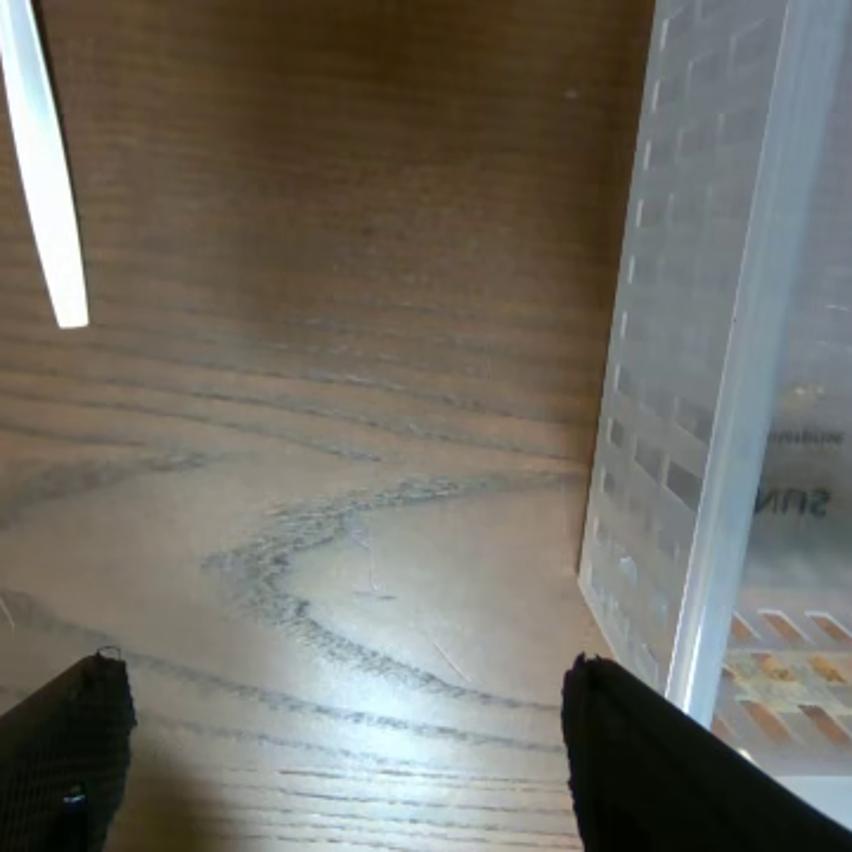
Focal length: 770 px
Would cropping away the right half of the photo leave the part of the white container at x=846, y=394 in it?
(A) no
(B) yes
(A)
To move the white container at x=846, y=394 away from the middle of the image, do I slide it right or left?
(A) right
(B) left
(A)
